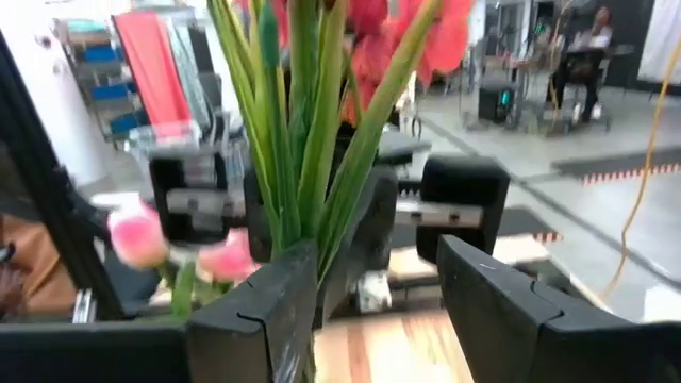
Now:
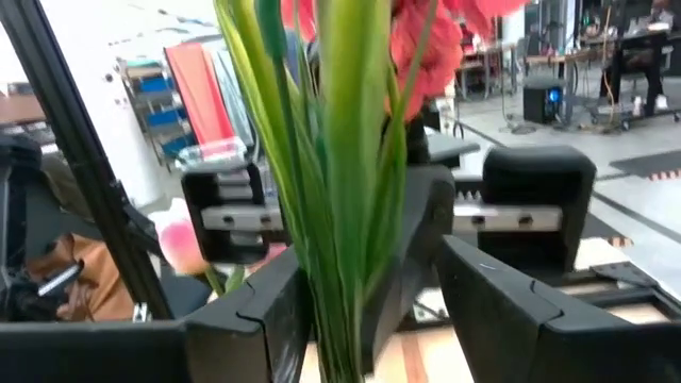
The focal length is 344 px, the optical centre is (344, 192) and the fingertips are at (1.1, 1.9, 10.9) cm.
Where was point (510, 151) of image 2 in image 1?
[446, 158]
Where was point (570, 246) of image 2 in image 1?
[488, 241]
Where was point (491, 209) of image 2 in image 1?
[427, 206]
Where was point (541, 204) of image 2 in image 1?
[468, 204]
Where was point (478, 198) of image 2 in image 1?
[418, 196]
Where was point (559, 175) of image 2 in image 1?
[483, 180]
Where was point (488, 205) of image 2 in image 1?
[426, 203]
